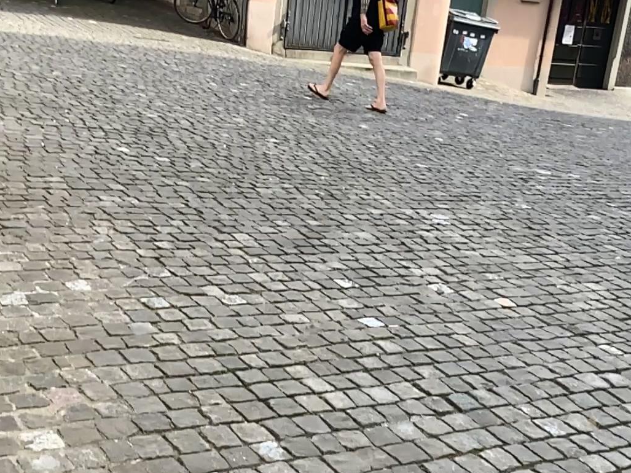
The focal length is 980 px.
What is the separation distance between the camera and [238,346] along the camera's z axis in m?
3.41

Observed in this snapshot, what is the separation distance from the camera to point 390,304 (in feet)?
13.6

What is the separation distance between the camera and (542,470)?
113 inches

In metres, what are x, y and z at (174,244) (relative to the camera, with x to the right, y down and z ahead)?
(-0.64, 0.04, 4.45)

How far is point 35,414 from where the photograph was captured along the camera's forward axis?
2.67 m

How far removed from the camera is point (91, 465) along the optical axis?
2459mm

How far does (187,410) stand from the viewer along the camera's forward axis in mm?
2855

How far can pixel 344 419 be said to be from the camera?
2978 millimetres

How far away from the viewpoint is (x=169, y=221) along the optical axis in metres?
4.79

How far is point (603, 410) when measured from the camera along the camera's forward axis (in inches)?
134
